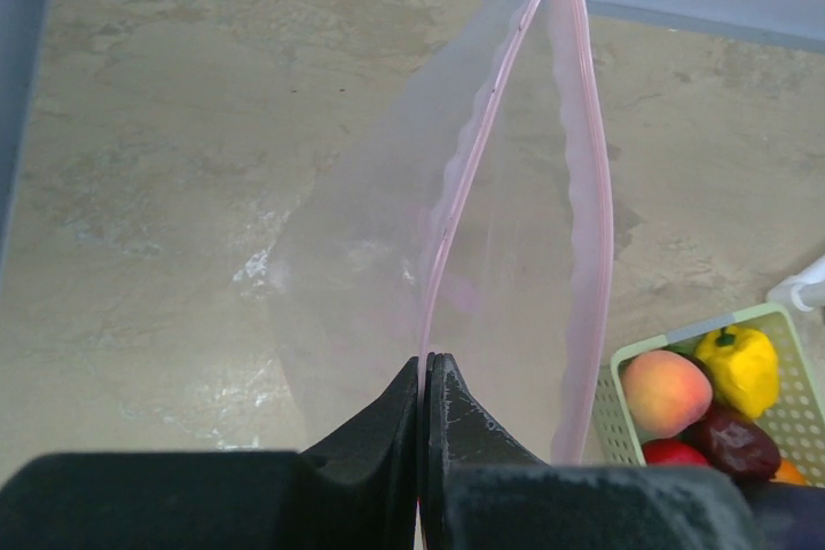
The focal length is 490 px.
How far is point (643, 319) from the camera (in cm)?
54.8
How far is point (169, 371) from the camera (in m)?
0.433
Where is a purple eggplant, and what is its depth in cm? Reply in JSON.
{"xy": [810, 518], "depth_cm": 41.8}
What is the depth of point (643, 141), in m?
0.595
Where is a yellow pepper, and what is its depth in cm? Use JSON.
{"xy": [736, 350], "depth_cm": 49.2}
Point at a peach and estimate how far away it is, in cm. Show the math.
Location: (665, 384)
Endpoints: (638, 355), (689, 424)
Apparent span = √((689 − 638)² + (424 − 355)²) = 86 px
Real span ≈ 6.9 cm
Depth = focal length × real span ÷ apparent span = 490 × 6.9 ÷ 86 = 39.3 cm
